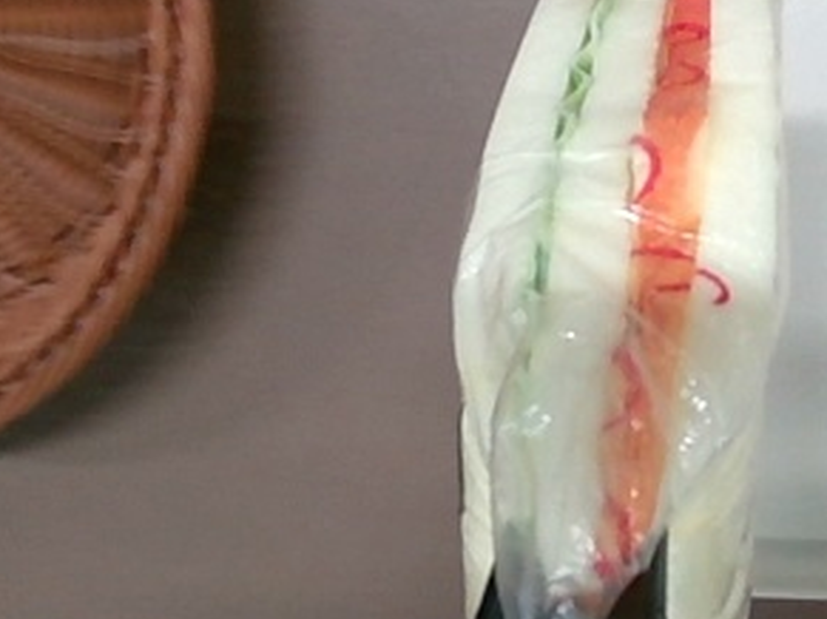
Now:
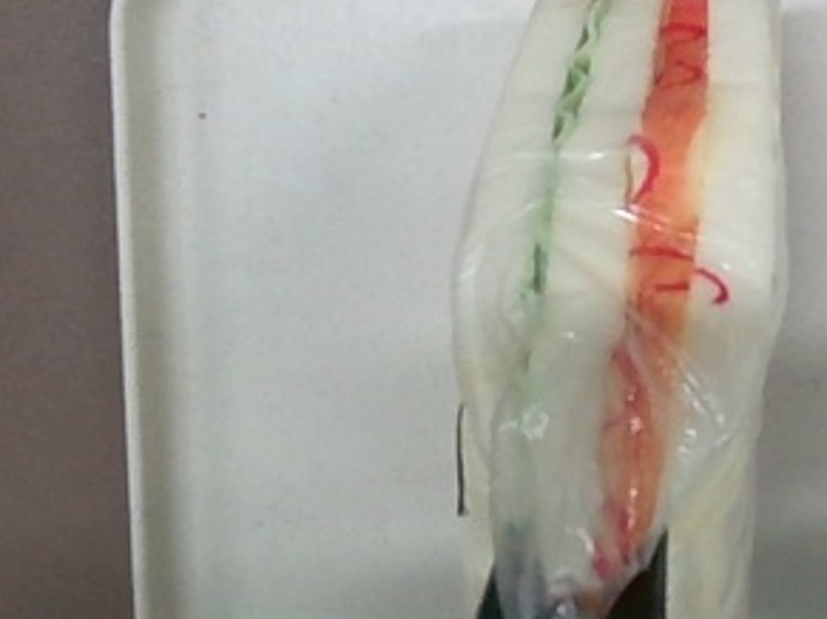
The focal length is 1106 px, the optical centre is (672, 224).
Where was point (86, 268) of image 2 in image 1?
hidden
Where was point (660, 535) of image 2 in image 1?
moved
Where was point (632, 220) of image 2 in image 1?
moved
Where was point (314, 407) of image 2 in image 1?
hidden
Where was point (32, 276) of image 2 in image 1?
hidden
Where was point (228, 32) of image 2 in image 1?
out of view
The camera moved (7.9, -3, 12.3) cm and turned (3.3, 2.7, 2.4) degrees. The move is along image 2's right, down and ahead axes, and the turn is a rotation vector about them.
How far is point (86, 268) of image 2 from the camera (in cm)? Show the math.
Match in image 1: hidden, so can't triangulate
Estimated depth ≈ 26.7 cm
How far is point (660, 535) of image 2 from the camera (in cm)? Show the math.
Match in image 1: it moved, so can't triangulate
Estimated depth ≈ 14.4 cm
